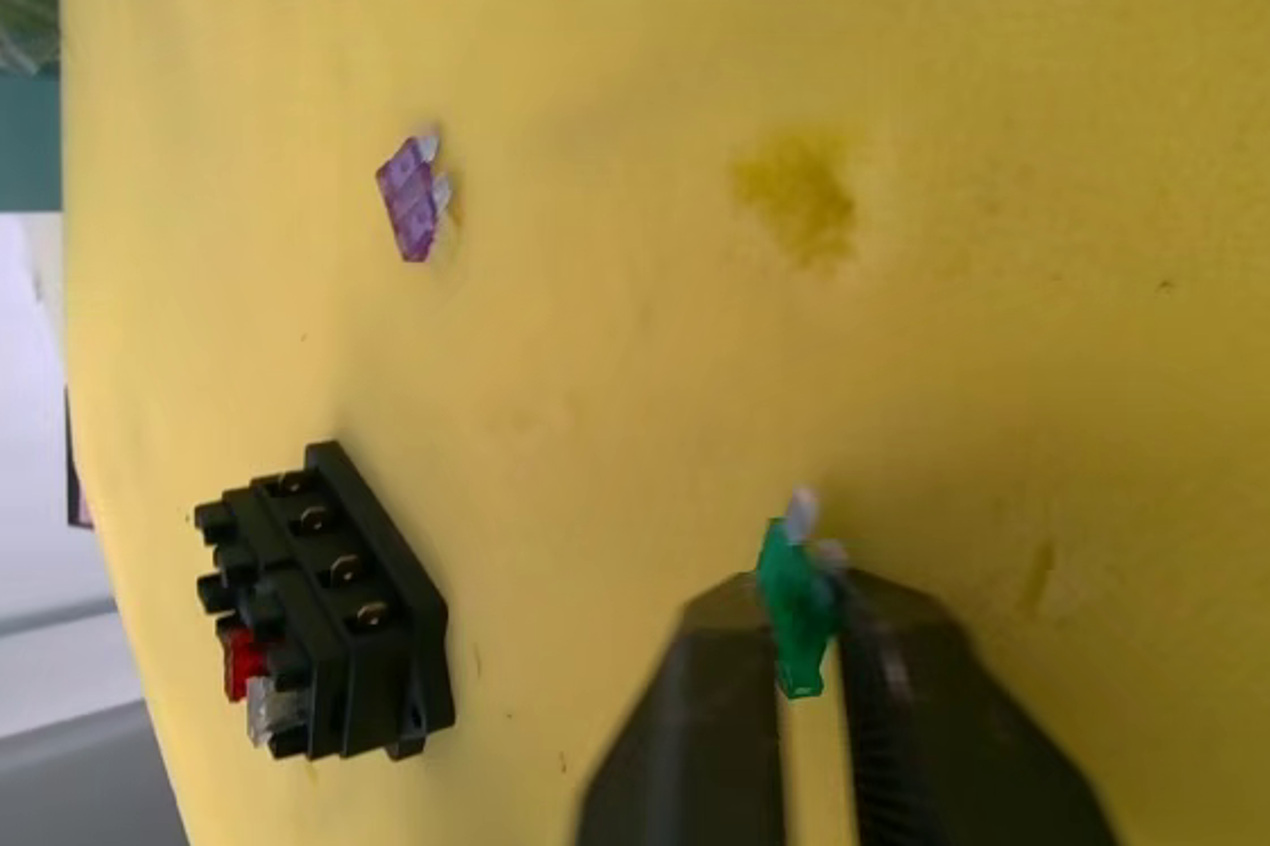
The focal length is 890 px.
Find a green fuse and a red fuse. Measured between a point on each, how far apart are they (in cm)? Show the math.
Green fuse: pixel (791, 602), depth ≈ 10.0 cm
Red fuse: pixel (243, 663), depth ≈ 20.0 cm
Gap across the image ≈ 11.8 cm
Depth gap = 20.0 − 10.0 = 10.0 cm
Total distance = √(gap across the image² + depth gap²) = √(11.8² + 10.0²) = 15.5 cm
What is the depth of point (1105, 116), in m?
0.071
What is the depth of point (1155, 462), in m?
0.074
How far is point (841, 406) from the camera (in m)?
0.097
